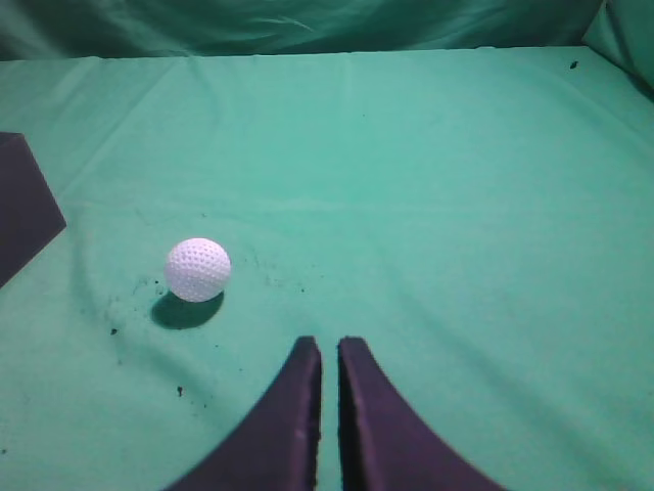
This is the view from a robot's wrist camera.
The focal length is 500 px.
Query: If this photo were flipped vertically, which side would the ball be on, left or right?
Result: left
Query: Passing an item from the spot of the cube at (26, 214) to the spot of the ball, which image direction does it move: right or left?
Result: right
